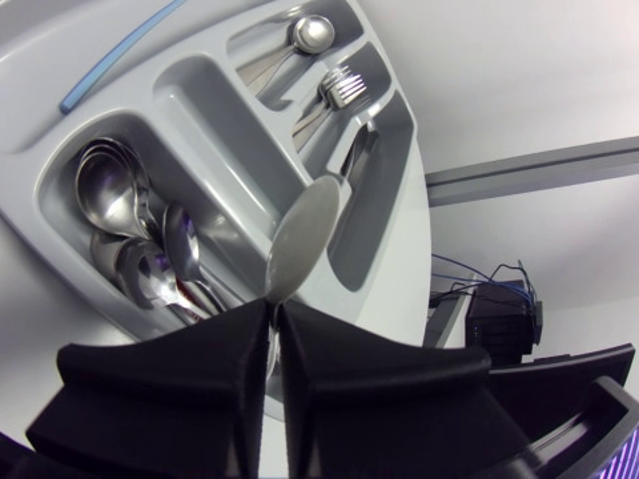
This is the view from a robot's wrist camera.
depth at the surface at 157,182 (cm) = 12.6
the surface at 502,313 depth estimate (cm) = 75.6
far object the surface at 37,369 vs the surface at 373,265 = surface at 373,265
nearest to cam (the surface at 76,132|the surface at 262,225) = surface at 76,132
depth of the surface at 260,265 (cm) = 15.8
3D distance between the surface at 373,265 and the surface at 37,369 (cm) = 22.6
